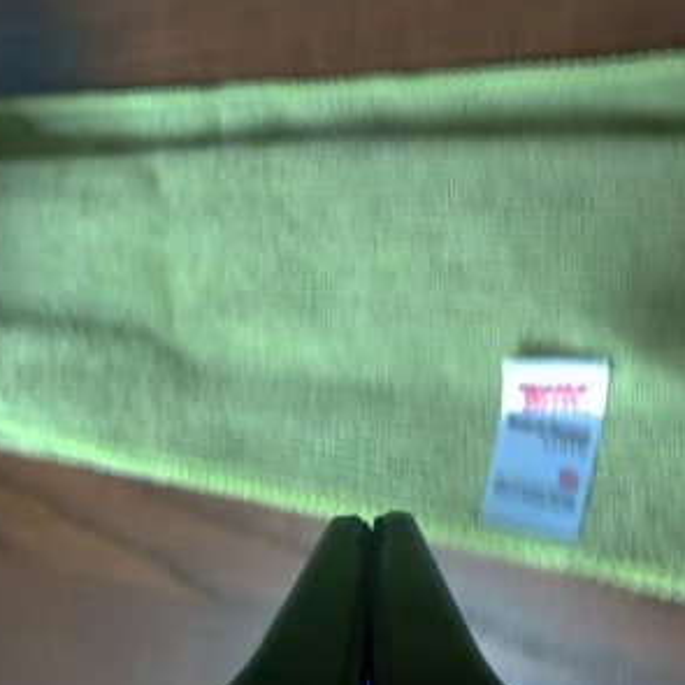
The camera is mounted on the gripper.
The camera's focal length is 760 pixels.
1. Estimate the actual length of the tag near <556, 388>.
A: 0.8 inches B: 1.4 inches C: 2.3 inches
B: 1.4 inches
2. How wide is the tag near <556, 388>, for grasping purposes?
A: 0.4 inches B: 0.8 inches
B: 0.8 inches
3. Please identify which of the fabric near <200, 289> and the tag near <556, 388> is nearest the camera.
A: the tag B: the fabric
A: the tag
